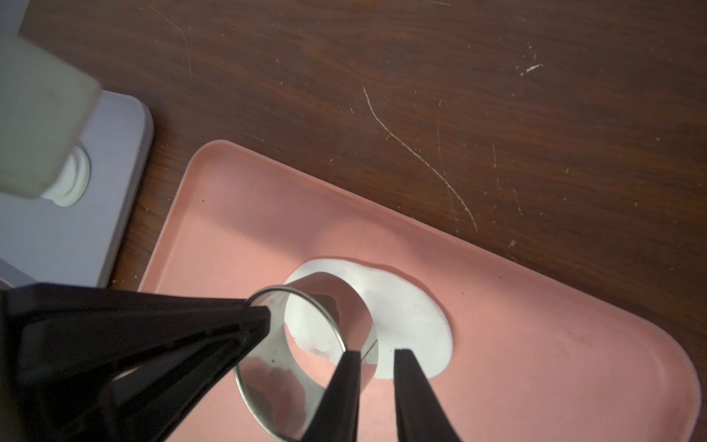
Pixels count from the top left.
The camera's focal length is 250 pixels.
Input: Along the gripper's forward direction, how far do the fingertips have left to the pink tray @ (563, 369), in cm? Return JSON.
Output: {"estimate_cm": 4.1}
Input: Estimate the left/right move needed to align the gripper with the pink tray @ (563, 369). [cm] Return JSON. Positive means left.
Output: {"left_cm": -12.6}
